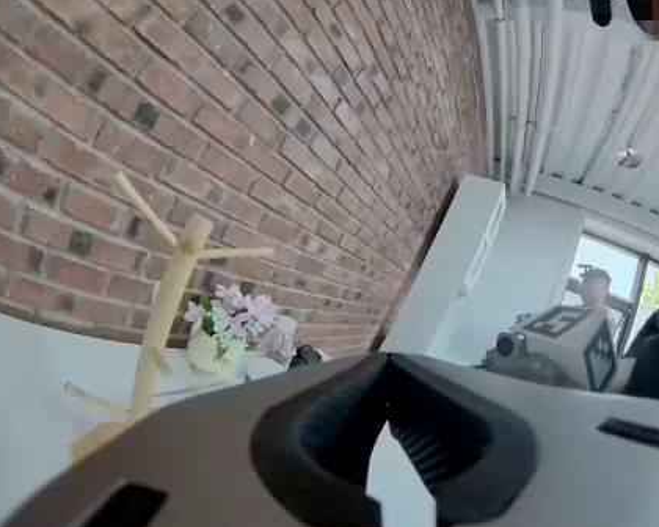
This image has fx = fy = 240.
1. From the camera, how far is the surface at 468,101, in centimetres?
Looks like 105.5 centimetres.
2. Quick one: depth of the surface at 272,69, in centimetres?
41.4 centimetres, roughly.
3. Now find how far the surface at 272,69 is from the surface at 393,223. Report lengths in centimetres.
My estimate is 75.9 centimetres.
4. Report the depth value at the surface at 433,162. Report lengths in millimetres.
The camera is 1053 millimetres from the surface at 433,162.
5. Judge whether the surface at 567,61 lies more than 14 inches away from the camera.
yes
